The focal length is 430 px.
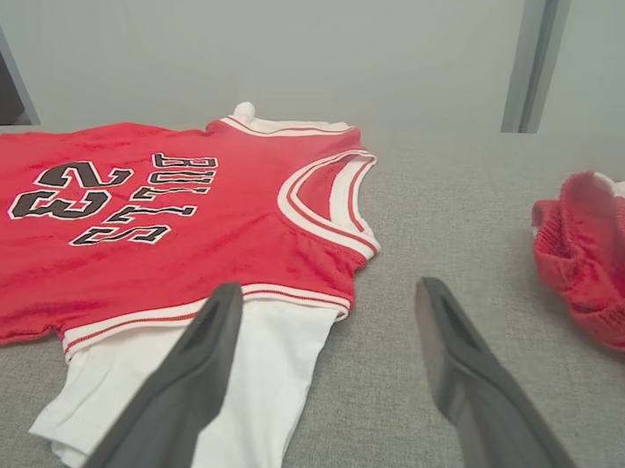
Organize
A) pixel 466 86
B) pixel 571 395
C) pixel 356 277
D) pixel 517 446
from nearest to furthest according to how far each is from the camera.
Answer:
pixel 517 446 → pixel 571 395 → pixel 356 277 → pixel 466 86

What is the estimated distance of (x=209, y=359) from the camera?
0.271 feet

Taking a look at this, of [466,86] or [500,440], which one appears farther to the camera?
[466,86]

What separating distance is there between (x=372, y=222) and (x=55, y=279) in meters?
0.225

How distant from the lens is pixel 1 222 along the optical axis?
0.345 metres

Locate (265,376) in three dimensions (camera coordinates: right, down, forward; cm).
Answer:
(-2.4, 7.2, 21.5)

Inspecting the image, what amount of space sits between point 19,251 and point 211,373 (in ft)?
0.993

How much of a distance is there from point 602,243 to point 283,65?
67.7cm

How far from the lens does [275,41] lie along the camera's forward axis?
774mm

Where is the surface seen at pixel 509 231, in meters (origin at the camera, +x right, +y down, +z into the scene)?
(0.136, -0.002, 0.293)

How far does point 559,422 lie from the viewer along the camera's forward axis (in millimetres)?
185

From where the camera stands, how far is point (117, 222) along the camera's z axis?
348 millimetres

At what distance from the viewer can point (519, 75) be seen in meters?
0.728

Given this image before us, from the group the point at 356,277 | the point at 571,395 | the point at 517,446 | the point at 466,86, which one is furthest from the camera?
the point at 466,86

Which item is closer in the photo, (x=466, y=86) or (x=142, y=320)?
(x=142, y=320)

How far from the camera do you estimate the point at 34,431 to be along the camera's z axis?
20.7 cm

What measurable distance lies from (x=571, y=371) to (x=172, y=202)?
31.0 centimetres

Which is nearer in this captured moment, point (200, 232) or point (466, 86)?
point (200, 232)

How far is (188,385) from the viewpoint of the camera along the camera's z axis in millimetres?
77

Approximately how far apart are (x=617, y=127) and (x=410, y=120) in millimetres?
355

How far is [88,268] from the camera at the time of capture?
0.992 ft

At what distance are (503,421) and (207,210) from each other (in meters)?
0.315

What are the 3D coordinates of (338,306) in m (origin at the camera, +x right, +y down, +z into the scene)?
(0.015, 0.041, 0.241)
